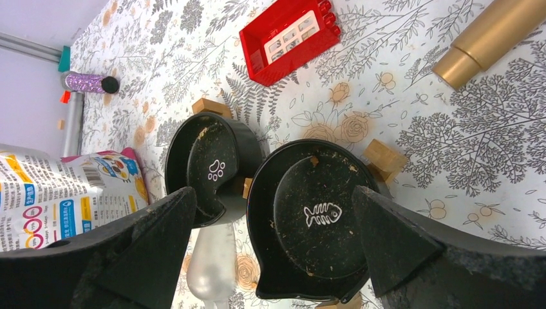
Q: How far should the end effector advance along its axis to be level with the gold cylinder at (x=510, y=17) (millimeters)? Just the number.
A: 102
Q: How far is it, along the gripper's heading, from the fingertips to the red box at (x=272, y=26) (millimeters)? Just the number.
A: 236
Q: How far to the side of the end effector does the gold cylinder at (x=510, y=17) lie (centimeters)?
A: right by 15.2
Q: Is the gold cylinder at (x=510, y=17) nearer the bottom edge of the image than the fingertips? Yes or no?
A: No
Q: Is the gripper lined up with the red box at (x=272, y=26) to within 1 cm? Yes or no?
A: No
